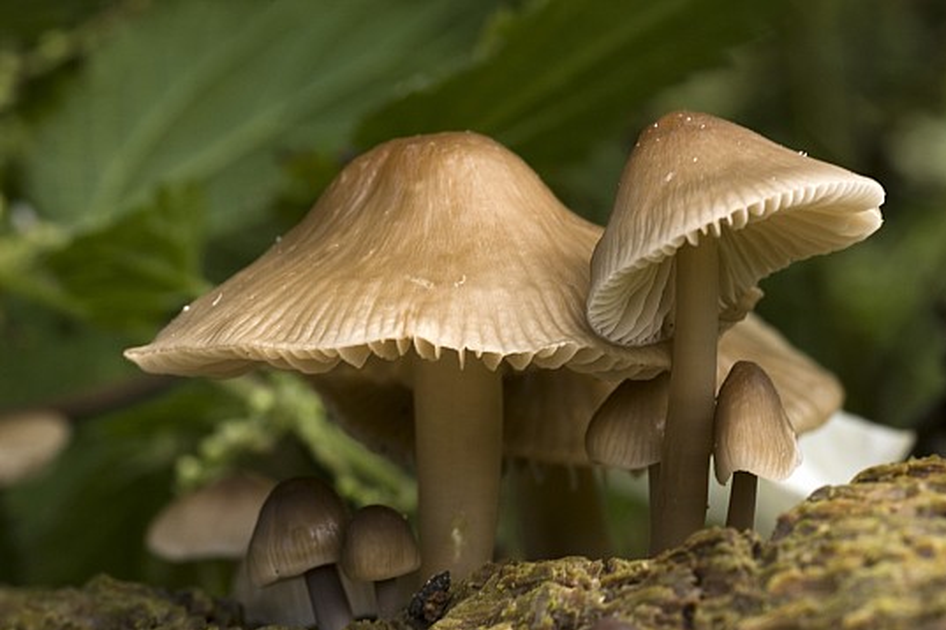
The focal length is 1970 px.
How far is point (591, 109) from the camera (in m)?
0.239
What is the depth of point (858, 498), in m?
0.141
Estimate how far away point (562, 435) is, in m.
0.189
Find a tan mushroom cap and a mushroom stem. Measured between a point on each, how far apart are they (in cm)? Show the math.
Tan mushroom cap: pixel (411, 275), depth ≈ 16.1 cm
Mushroom stem: pixel (689, 398), depth ≈ 16.2 cm
Difference in the image plane ≈ 2.5 cm
Depth difference = 16.2 − 16.1 = 0.1 cm
Distance = √(difference in the image plane² + depth difference²) = √(2.5² + 0.1²) = 2.5 cm
